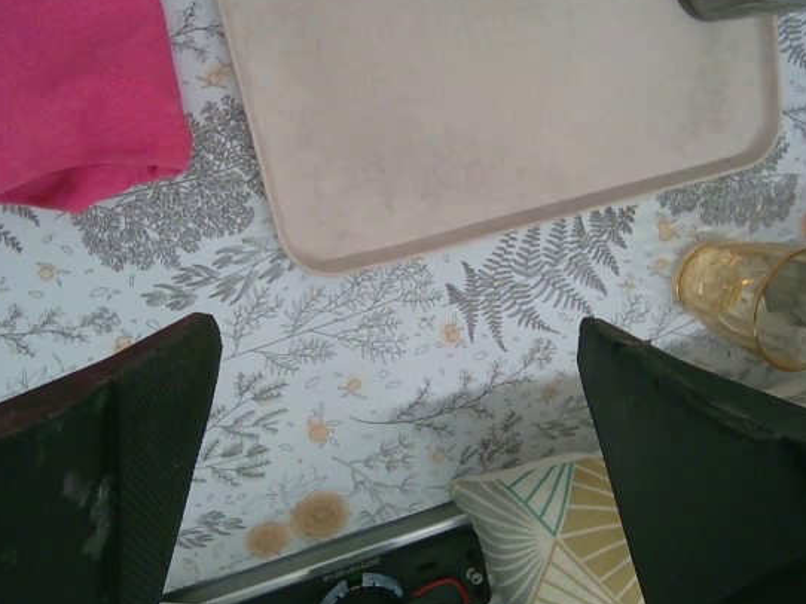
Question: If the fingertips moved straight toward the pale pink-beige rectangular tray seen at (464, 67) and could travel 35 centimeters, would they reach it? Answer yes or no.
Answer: Yes

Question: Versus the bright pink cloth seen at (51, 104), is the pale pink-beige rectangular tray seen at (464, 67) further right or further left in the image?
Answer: Right

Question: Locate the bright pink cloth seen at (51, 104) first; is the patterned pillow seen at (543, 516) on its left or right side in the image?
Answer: Right

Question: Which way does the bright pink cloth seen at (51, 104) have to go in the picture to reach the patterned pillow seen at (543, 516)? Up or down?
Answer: Down

